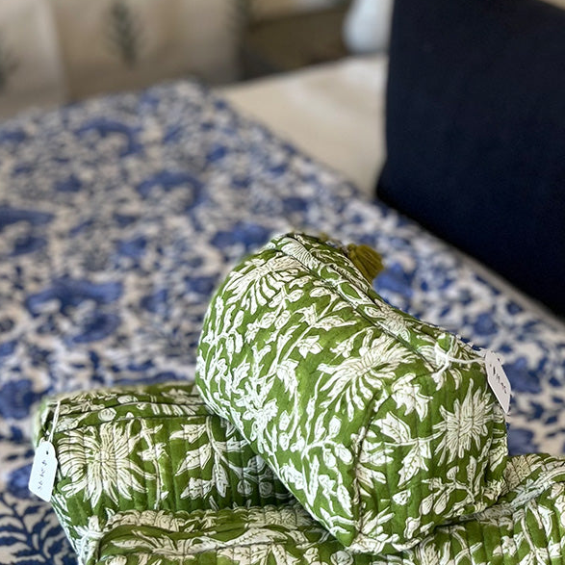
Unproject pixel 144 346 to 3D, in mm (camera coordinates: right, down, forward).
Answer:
(-149, 70, 1081)

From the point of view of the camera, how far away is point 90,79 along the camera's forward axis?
7.51ft

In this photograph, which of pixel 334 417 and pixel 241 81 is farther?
pixel 241 81

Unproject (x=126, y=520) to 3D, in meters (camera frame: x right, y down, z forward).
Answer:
(-0.11, 0.16, 0.68)

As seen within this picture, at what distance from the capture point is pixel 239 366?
679 mm

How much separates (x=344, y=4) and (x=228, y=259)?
4.53 feet

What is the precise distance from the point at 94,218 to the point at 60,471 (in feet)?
2.27

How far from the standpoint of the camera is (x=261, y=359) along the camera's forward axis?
0.66m

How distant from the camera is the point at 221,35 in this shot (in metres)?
2.38

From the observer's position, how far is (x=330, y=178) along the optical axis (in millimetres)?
1341

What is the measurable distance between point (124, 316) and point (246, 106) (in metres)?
0.66

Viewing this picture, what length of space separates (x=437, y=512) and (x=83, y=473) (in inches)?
10.5

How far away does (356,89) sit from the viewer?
171 centimetres

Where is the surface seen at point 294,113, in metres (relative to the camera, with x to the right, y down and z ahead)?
(0.02, -0.28, 1.66)

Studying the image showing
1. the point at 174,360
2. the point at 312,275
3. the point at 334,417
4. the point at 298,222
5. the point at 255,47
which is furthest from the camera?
the point at 255,47

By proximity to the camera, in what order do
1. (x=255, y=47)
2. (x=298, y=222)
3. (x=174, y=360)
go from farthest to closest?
(x=255, y=47) → (x=298, y=222) → (x=174, y=360)

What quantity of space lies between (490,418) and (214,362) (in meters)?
0.20

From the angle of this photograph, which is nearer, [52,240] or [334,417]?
[334,417]

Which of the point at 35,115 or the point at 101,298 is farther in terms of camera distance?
the point at 35,115

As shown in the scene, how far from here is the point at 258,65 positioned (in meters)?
2.11

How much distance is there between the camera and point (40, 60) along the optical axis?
2.14 m

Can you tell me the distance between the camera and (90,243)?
131 cm

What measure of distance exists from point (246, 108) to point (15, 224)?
0.50m
